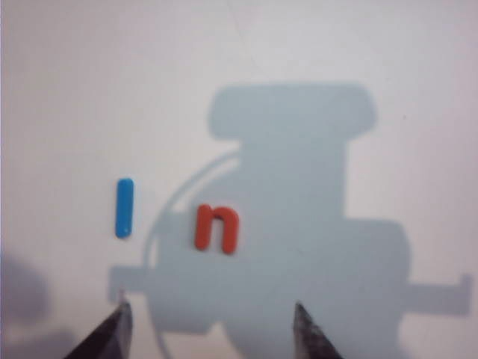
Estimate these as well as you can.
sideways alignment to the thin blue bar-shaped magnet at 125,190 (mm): 57 left
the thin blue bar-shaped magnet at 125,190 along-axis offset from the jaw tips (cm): 9
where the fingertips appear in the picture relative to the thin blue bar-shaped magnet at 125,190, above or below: below
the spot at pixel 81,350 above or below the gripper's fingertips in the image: below
